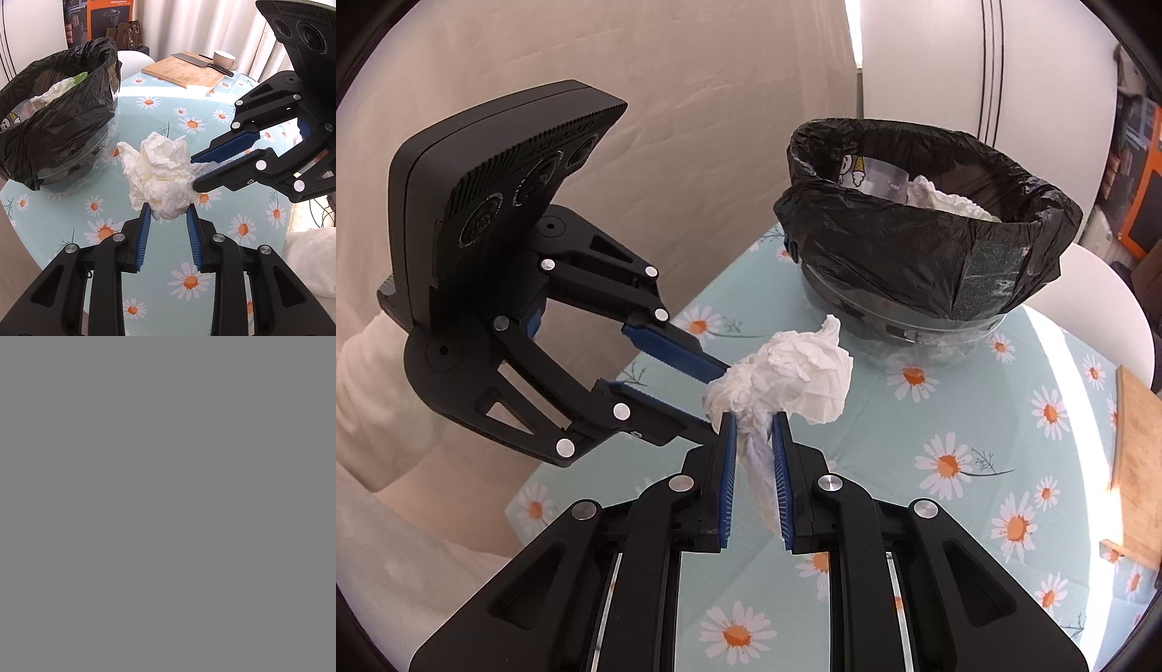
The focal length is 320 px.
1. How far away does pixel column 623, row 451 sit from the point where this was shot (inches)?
11.4
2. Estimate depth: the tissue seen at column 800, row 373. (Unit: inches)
4.9
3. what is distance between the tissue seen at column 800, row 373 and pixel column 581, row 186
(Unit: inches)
17.8
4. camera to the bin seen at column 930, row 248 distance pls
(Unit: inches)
6.1
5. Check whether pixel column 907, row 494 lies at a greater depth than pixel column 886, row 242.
Yep.
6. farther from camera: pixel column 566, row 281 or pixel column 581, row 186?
pixel column 581, row 186
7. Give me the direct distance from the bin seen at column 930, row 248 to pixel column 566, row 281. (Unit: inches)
7.5
